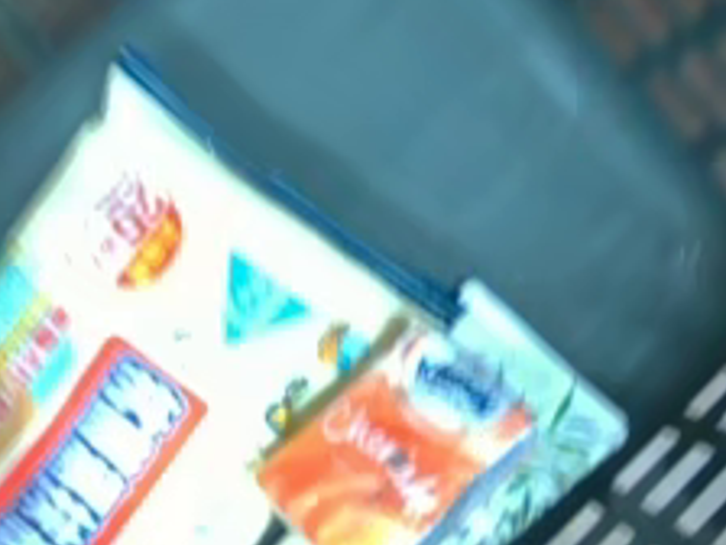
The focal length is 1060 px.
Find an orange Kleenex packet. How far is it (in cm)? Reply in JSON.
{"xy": [409, 442], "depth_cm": 31.8}
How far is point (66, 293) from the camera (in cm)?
33.4
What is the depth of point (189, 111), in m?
0.351
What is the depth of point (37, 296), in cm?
33.5
